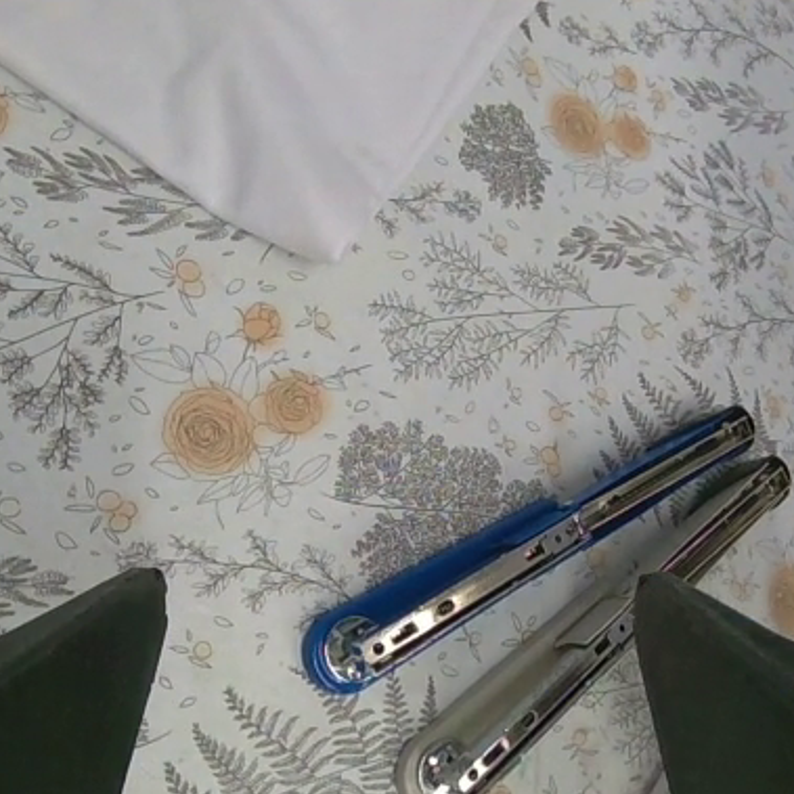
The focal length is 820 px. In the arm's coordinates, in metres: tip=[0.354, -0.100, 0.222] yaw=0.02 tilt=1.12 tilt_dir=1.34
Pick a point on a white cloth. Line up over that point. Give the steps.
White cloth: at (288, 93)
Where the gripper would land: (168, 612)
Error right in the image: about 0.035 m
Error up in the image: about 0.231 m
Image right, in the arm's axes = (cos(yaw), sin(yaw)) = (cos(0.02), sin(0.02)) = (1.000, 0.020)
Image up, in the arm's axes = (-sin(yaw), cos(yaw)) = (-0.020, 1.000)
Move = error right * image right + error up * image up = 0.035 * (1.000, 0.020) + 0.231 * (-0.020, 1.000) = (0.030, 0.232) m
New position = tip + move = (0.354, -0.100) + (0.030, 0.232) = (0.384, 0.132) m
Distance to move = sqrt(0.030^2 + 0.232^2) = 0.234 m
Lined up to begin with (within 0.02 m)? 0.234 >= 0.02, so no
